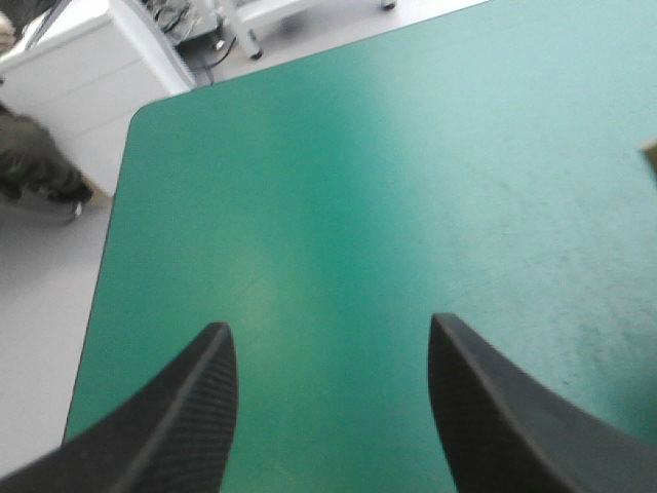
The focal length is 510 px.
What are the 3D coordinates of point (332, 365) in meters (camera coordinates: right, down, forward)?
(0.006, 0.119, 0.419)

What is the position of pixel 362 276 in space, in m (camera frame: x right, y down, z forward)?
(0.034, 0.051, 0.458)

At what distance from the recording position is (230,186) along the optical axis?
569 millimetres

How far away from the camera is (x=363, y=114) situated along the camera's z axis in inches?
22.65

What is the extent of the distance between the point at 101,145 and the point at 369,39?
1206 mm

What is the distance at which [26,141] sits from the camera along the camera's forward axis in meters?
1.505

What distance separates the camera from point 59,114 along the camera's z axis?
148.3 centimetres

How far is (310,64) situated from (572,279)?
412 millimetres

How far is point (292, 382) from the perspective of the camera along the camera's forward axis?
420 millimetres

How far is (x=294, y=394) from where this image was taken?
41.4 centimetres

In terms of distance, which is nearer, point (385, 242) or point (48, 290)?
point (385, 242)

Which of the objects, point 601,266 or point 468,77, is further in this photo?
point 468,77

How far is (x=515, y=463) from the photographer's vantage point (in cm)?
7.0

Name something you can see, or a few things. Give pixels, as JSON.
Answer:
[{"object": "box", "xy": [649, 154]}]

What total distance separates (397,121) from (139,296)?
1.074 ft

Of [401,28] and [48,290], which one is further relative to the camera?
[48,290]

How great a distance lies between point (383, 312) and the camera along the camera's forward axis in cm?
43.3

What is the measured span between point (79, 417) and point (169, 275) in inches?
5.82
